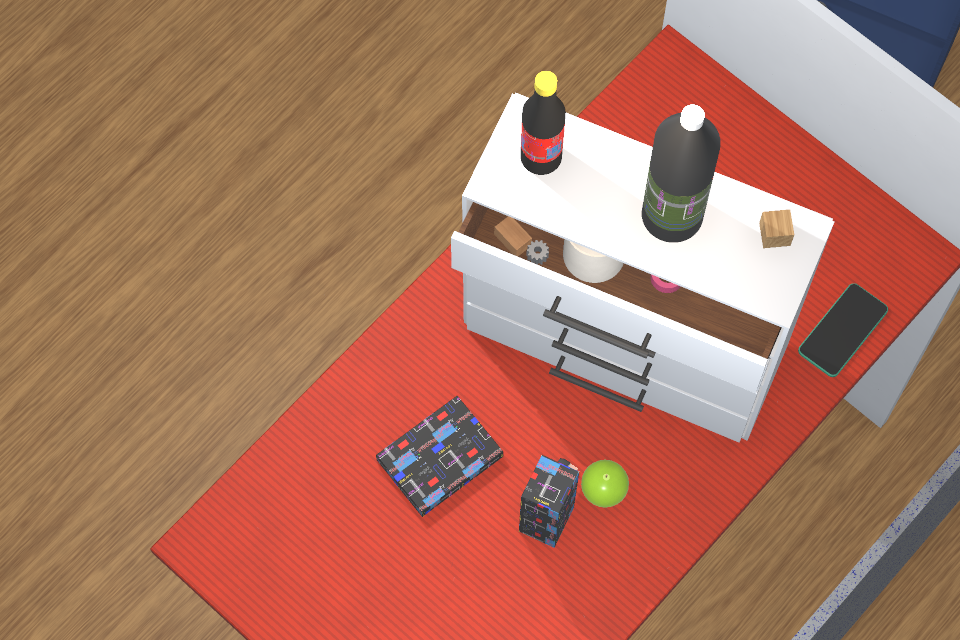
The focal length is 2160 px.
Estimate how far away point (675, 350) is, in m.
3.085
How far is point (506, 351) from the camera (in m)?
3.526
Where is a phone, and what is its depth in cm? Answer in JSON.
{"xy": [843, 330], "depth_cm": 353.2}
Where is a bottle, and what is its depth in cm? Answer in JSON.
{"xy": [680, 175], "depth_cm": 285.1}
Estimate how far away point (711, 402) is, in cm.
335.4
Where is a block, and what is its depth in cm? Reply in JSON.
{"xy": [776, 228], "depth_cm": 302.1}
